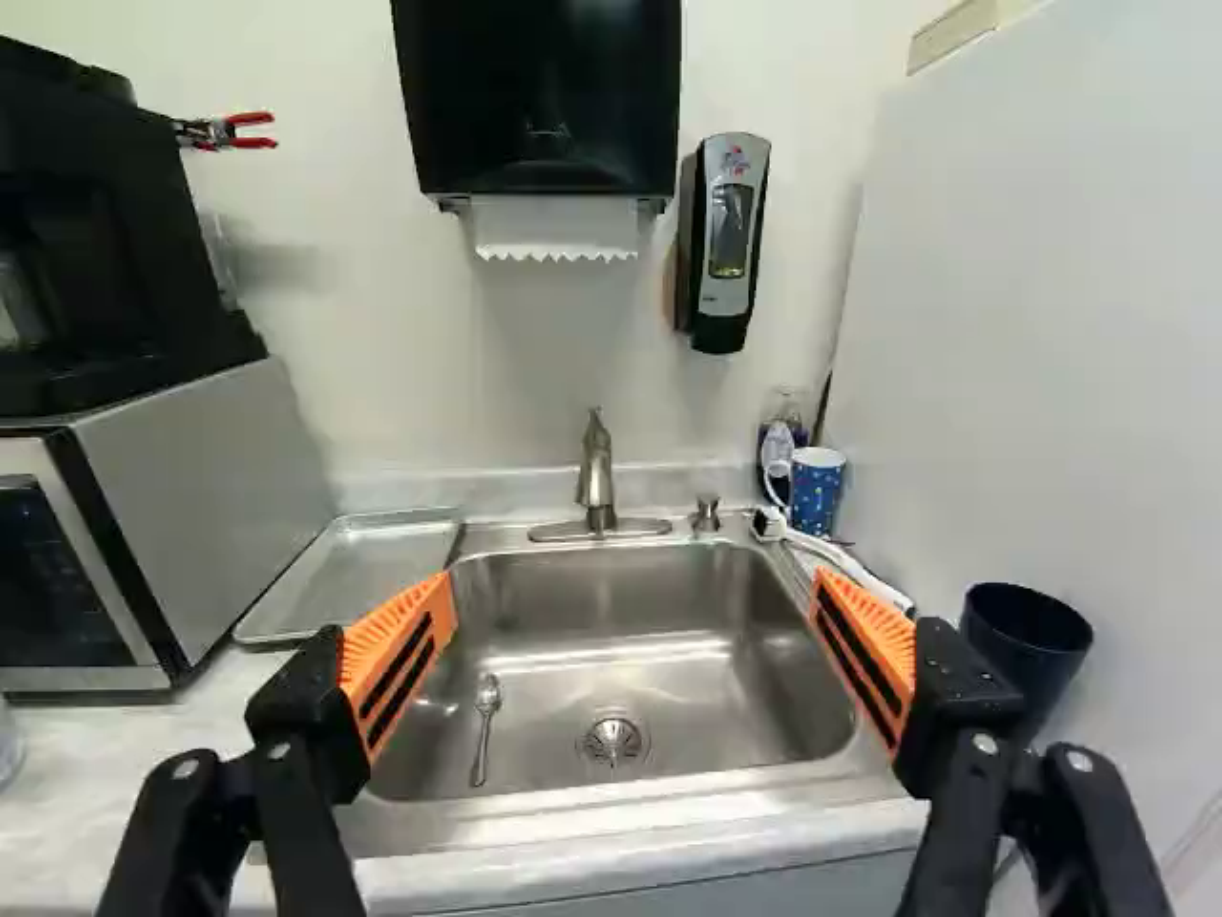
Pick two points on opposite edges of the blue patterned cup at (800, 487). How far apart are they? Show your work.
Real span ≈ 13.9 cm
Endpoints: (794, 528), (807, 448)
Span in pixels = √((807 - 794)² + (528 - 448)²) = 81 px
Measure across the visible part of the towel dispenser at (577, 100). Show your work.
Real span ≈ 28.9 cm
Endpoints: (403, 100), (678, 100)
Span in pixels = 678 - 403 = 275 px
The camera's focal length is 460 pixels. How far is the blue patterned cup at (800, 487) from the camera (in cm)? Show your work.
Distance from the camera = focal length × real span / span in pixels = 460 × 13.9 / 81 = 78.9 cm
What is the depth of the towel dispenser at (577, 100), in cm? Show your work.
Distance from the camera = focal length × real span / span in pixels = 460 × 28.9 / 275 = 48.3 cm
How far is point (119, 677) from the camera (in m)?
0.473
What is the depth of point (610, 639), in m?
0.836
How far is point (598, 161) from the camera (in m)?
0.501
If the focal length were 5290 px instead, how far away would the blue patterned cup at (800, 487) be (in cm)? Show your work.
Distance from the camera = focal length × real span / span in pixels = 5290 × 13.9 / 81 = 907.8 cm
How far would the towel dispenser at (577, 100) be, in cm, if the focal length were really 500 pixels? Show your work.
Distance from the camera = focal length × real span / span in pixels = 500 × 28.9 / 275 = 52.5 cm
